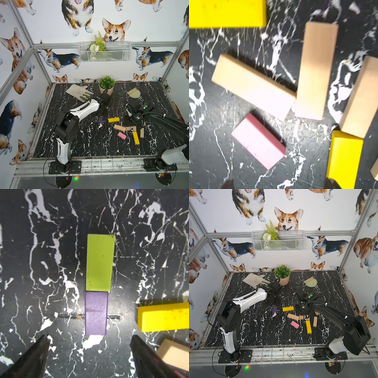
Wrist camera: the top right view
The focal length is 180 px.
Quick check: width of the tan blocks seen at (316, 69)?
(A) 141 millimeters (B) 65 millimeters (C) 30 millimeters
C
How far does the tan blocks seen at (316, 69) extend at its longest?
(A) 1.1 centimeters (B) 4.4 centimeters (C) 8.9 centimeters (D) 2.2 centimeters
C
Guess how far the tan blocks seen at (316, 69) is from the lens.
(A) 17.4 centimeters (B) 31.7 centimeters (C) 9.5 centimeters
A
